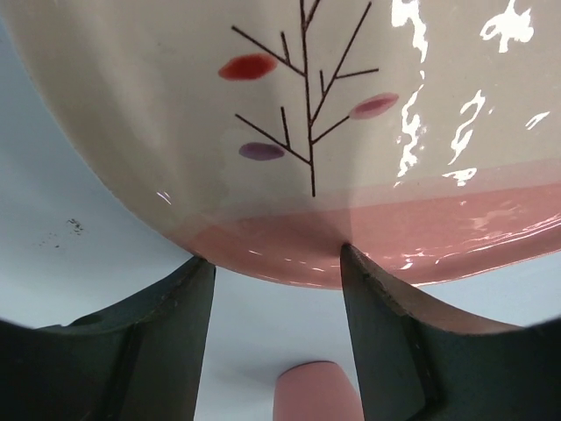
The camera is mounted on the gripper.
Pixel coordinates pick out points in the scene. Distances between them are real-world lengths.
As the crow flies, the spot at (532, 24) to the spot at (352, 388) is 239 millimetres.
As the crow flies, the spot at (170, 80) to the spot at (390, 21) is 66 millimetres.
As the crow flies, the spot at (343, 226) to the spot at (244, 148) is 55 millimetres.
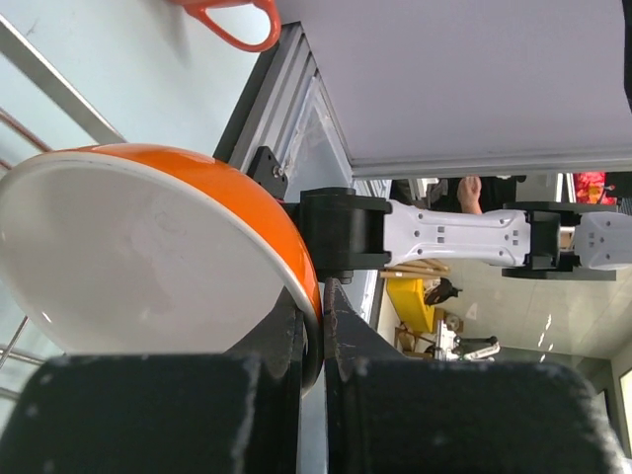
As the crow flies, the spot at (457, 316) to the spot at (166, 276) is 5333 millimetres.
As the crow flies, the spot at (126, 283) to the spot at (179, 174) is 85 millimetres.
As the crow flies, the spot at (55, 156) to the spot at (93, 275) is 67 millimetres.
